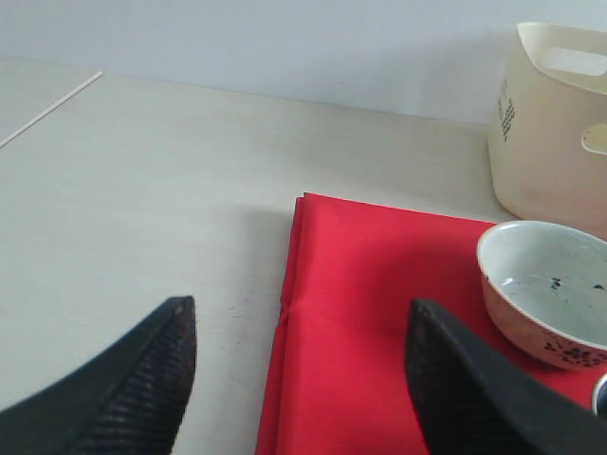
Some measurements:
Looking at this image, if the gripper moves 20 cm forward, will the fingertips stop short of the red cloth seen at (x=361, y=258)? (Y/N)
Y.
Going by the photo, to move the bowl seen at (x=544, y=269) to where the red cloth seen at (x=361, y=258) is, would you go right or left?
left
